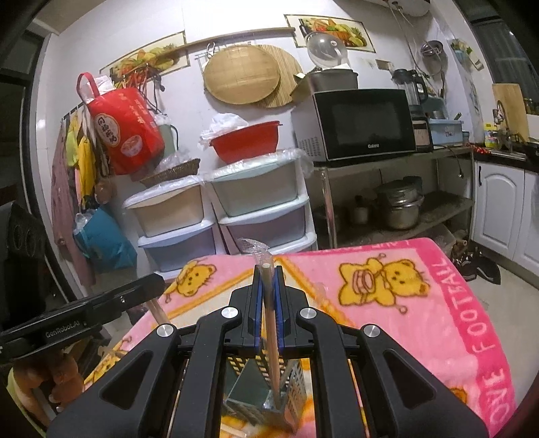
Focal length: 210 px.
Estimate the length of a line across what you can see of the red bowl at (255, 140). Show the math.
Physical size ≈ 24.2 cm
Opposite edges: (215, 151), (278, 134)
Apparent size = √((278 − 215)² + (151 − 134)²) = 65 px
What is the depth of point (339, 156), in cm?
68.1
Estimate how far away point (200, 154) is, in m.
0.848
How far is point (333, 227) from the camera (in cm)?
72.8
